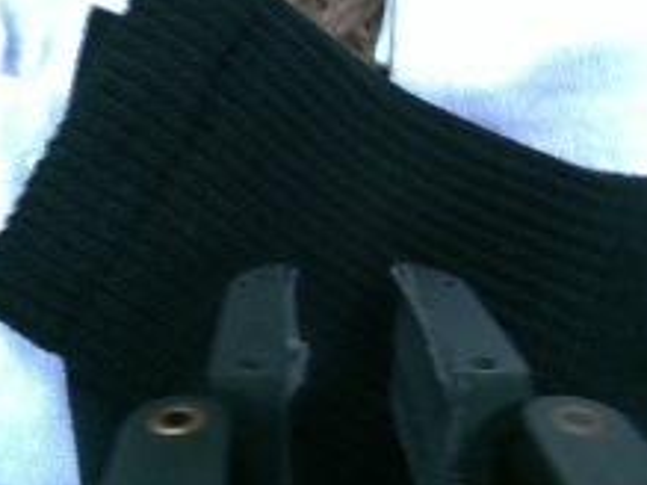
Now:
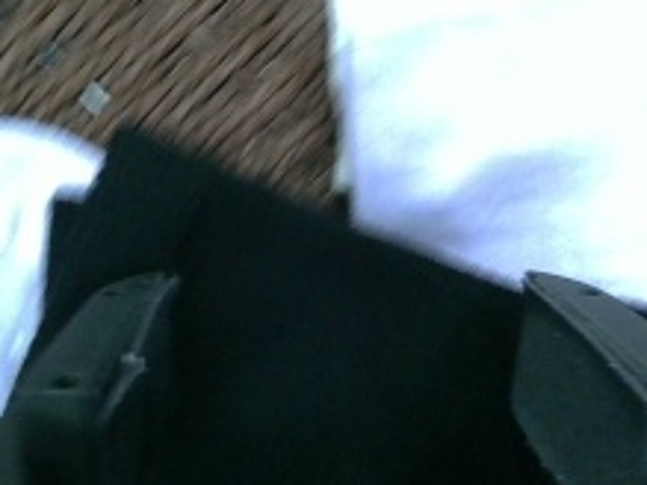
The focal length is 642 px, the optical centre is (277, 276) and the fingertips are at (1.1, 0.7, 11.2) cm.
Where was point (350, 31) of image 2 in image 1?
out of view
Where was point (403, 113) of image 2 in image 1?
out of view
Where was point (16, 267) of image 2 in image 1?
[43, 92]
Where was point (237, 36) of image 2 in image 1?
out of view
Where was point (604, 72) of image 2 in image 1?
out of view
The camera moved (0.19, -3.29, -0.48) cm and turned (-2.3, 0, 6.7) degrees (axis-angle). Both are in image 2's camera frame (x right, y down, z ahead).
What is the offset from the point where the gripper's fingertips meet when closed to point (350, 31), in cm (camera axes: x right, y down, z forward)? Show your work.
In image 1: out of view, so can't triangulate
Depth ≈ 12.0 cm
Right of the camera = (x - centre x) · depth / focal length = (350 - 277) · 12.0 / 642 = 1.4 cm
Down from the camera = (y - centre y) · depth / focal length = (31 - 276) · 12.0 / 642 = -4.6 cm
Offset = (right, down, depth) - fingertips = (1.4, -4.6, 12.0) - (1.1, 0.7, 11.2) = (0.3, -5.3, 0.8) cm
Would the fingertips close on that exact spot? no
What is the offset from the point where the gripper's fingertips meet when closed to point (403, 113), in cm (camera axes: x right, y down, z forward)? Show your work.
In image 1: out of view, so can't triangulate
Depth ≈ 12.6 cm
Right of the camera = (x - centre x) · depth / focal length = (403 - 277) · 12.6 / 642 = 2.5 cm
Down from the camera = (y - centre y) · depth / focal length = (113 - 276) · 12.6 / 642 = -3.2 cm
Offset = (right, down, depth) - fingertips = (2.5, -3.2, 12.6) - (1.1, 0.7, 11.2) = (1.4, -3.9, 1.4) cm
Would the fingertips close on that exact spot? no
